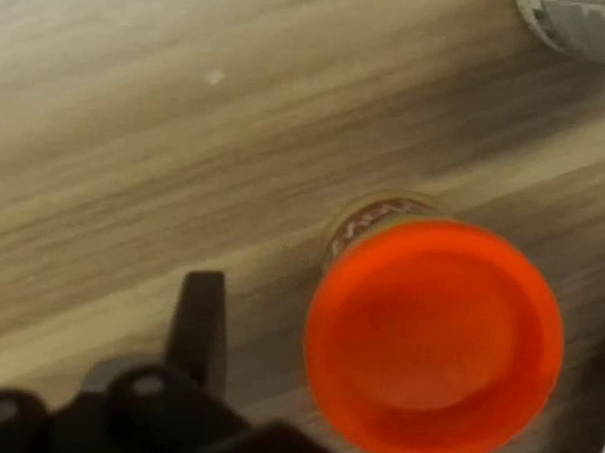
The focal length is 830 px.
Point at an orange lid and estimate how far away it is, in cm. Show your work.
Position in the image: (432, 332)
Endpoints: (304, 342), (562, 342)
Apparent span = 562 − 304 = 258 px
Real span ≈ 5.1 cm
Distance from the camera = focal length × real span ÷ apparent span = 830 × 5.1 ÷ 258 = 16.4 cm
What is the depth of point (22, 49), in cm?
20.0
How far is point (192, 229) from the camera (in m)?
0.213
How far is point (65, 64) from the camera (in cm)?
20.1
